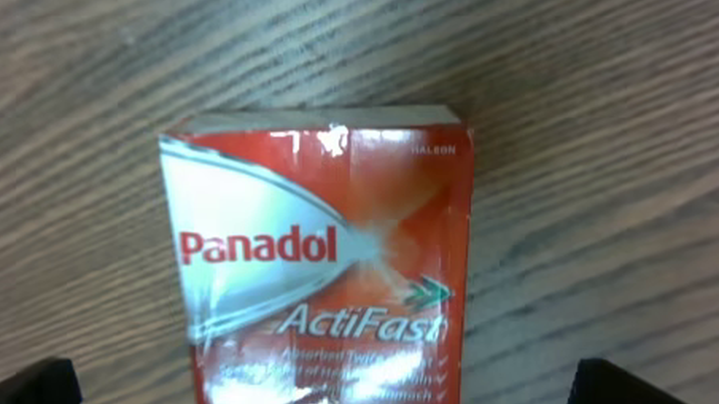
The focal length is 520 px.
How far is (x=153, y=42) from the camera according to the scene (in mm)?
132

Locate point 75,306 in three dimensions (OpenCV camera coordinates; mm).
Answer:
(-89, 33, 155)

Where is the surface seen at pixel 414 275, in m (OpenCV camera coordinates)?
(0.011, 0.016, 0.111)

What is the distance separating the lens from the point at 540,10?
0.425 feet

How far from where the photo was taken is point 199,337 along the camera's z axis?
11.9 cm

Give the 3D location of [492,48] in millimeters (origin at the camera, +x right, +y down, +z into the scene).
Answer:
(33, -39, 132)

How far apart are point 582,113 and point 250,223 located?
0.292 ft

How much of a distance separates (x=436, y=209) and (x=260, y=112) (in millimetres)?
56

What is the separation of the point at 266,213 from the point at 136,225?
60mm

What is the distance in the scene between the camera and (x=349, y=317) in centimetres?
11.4

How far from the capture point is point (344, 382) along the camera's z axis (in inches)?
4.71

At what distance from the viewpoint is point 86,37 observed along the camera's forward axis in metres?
0.13

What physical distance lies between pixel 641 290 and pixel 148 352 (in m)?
0.15

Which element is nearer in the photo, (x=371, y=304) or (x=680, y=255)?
(x=371, y=304)

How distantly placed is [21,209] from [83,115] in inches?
1.45

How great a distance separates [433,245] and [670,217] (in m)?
0.08

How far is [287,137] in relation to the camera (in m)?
0.10

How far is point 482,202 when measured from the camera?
0.14 metres

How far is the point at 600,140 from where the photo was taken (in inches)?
5.45

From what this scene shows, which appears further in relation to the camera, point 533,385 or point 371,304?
point 533,385
